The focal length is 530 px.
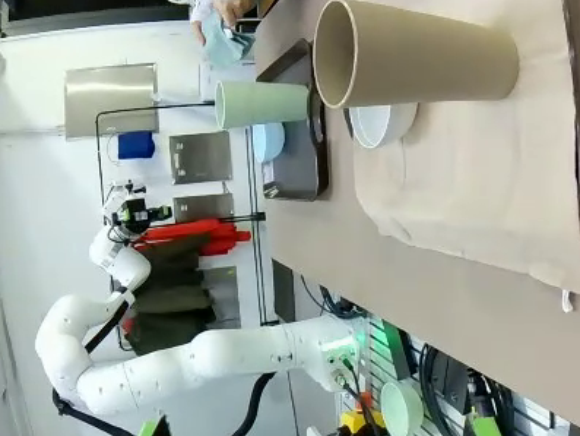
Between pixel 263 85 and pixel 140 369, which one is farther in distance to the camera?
pixel 140 369

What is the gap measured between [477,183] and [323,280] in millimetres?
524

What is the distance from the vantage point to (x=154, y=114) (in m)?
4.198

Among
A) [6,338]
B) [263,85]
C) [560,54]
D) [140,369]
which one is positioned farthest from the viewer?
[6,338]

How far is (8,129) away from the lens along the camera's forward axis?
3.817 metres

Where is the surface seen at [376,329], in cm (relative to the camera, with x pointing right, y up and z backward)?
(18.5, -23.8, -110.9)

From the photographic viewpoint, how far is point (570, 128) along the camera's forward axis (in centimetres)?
35.3

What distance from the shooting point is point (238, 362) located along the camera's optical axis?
1.108m

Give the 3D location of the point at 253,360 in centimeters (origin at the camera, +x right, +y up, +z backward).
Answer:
(-8.1, -30.8, -112.4)

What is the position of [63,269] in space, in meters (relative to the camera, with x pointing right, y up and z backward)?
(-1.831, -0.384, -4.011)

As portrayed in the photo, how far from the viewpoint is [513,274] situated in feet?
1.496

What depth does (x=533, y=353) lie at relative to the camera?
1.414 feet

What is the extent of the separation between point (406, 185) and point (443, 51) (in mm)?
247

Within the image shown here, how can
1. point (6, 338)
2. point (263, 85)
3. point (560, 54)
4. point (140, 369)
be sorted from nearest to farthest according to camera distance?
1. point (560, 54)
2. point (263, 85)
3. point (140, 369)
4. point (6, 338)

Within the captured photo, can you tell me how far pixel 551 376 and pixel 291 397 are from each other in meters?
4.517

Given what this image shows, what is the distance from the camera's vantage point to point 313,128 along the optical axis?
0.900 metres

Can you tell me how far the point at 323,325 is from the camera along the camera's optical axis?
3.938 feet

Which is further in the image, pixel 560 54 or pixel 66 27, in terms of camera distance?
pixel 66 27

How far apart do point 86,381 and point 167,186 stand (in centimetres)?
318.0

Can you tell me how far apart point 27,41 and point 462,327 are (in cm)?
431.1

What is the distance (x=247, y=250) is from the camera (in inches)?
180.36

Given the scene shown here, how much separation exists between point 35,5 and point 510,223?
4.490 metres

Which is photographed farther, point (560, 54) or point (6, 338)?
point (6, 338)
